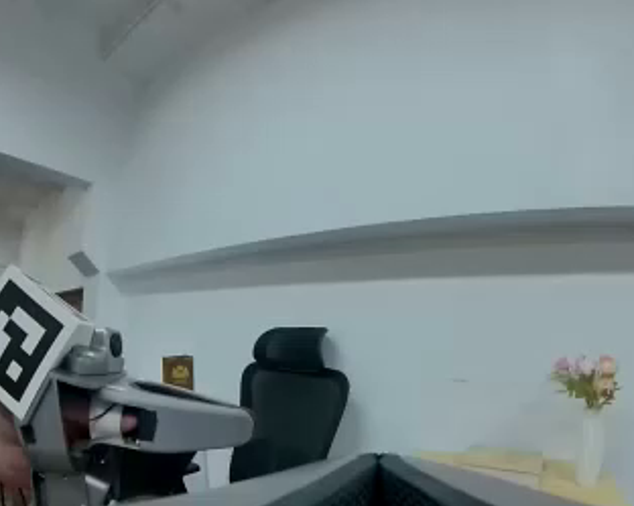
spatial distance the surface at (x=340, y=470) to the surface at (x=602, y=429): 84.0 cm
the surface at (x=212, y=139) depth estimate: 164.8 cm
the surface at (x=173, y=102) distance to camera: 210.1 cm
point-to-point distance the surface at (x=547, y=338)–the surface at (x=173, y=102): 254.0 cm
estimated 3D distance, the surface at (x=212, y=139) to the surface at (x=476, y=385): 168.2 cm
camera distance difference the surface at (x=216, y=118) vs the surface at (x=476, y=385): 87.2 cm
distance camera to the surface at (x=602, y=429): 45.7 cm
